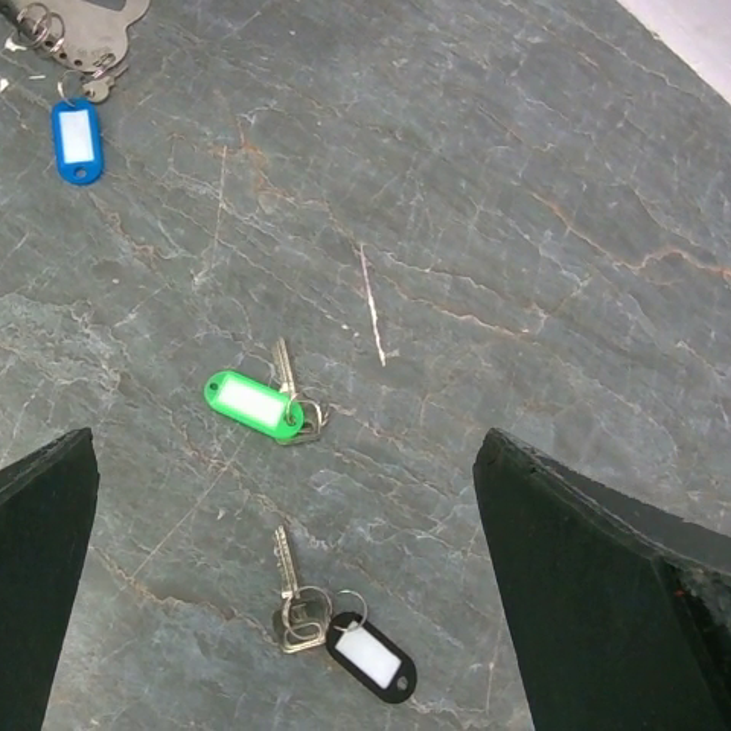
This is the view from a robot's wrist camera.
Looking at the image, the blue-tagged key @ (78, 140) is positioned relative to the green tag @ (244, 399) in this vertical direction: up.
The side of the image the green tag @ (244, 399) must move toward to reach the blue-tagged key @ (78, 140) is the left.
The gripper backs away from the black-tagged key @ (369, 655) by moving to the left.
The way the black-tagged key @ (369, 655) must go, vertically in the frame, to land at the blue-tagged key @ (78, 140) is up.
